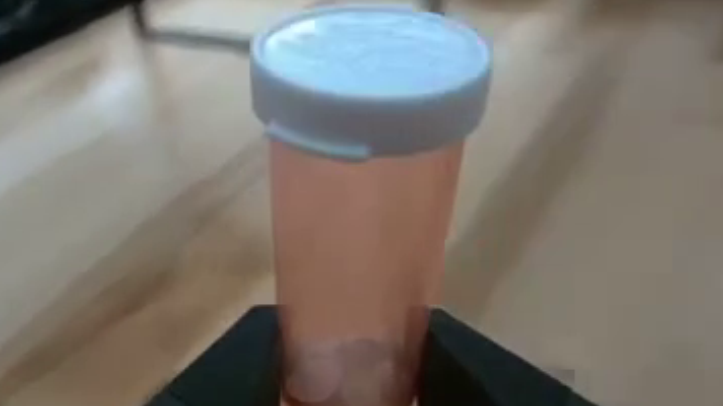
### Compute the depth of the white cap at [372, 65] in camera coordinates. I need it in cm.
~7 centimeters

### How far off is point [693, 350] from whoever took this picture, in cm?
~16 centimeters

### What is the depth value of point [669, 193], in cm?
~21 centimeters

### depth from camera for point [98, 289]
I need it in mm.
~197 millimeters

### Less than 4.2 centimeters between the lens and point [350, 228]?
nope

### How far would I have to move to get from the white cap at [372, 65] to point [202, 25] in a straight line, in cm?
~36 centimeters

